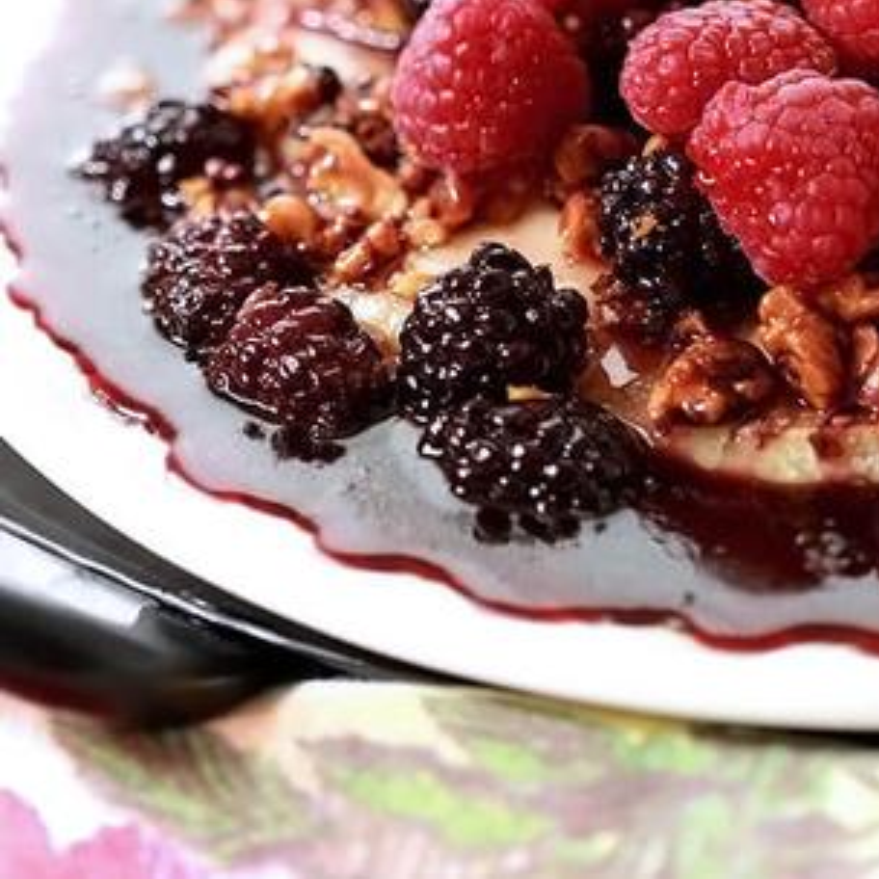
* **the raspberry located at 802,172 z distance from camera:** 38cm
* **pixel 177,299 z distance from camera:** 40cm
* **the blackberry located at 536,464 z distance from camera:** 38cm
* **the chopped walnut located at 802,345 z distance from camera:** 39cm
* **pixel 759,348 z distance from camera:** 39cm
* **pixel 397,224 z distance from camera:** 41cm
